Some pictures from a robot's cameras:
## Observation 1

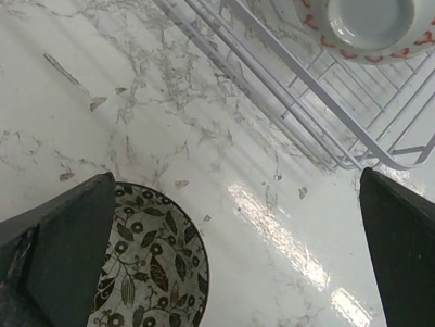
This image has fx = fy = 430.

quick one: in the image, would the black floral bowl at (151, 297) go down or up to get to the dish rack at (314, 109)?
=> Up
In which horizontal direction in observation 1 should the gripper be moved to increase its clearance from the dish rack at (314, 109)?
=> Left
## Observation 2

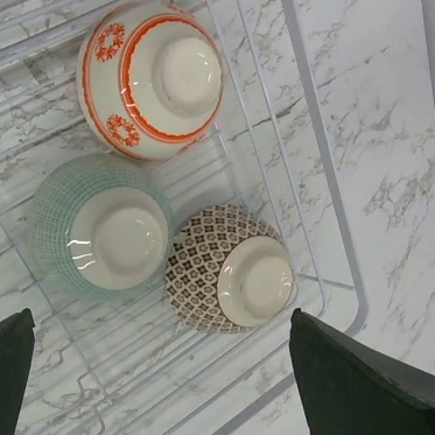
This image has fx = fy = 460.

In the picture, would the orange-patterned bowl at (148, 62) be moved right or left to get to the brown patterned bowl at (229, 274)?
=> Right
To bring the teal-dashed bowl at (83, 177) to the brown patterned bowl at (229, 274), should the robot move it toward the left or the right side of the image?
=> Right
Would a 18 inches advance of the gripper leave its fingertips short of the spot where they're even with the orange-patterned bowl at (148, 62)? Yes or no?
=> No
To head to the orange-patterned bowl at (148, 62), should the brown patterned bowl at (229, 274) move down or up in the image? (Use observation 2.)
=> Up
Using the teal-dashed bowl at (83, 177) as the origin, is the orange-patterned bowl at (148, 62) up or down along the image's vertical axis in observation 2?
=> Up
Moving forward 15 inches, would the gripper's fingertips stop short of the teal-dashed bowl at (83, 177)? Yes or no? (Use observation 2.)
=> No
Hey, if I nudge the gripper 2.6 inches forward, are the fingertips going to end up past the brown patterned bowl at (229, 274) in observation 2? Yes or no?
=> No
